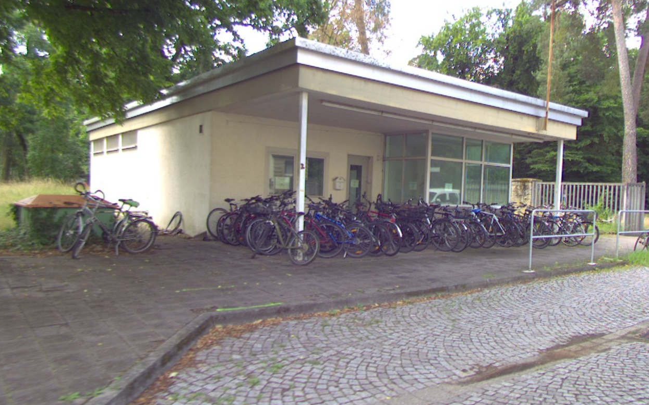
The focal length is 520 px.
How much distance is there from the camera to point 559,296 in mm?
7941

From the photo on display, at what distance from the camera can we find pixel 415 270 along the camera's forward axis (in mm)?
8952

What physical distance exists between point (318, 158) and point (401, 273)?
6.73 metres

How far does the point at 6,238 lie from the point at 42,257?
5.20 ft

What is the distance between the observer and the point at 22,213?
10.2 m

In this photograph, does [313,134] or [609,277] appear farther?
[313,134]

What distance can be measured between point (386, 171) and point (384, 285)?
8.52 meters

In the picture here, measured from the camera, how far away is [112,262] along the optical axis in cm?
851

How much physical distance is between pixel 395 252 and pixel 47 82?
34.6ft

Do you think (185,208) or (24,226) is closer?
(24,226)

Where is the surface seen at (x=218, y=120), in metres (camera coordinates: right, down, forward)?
(-2.52, -1.89, 12.59)

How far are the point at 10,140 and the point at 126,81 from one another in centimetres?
4681

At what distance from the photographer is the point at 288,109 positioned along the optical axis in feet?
39.1

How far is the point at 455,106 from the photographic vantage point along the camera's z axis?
454 inches

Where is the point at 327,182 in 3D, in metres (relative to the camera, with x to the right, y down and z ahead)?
(0.12, -0.53, 14.47)

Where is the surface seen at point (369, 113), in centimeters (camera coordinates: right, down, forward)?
(105, -198, 1198)

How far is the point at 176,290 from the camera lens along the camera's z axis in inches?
264

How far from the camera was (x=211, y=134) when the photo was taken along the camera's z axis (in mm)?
12511

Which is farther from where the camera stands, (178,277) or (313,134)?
(313,134)

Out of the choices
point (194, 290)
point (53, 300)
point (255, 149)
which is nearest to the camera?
point (53, 300)

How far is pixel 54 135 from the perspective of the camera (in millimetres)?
40030

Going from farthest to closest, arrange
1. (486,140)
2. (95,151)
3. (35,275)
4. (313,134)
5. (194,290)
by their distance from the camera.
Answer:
(95,151) > (486,140) > (313,134) > (35,275) > (194,290)

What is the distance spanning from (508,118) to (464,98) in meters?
1.76
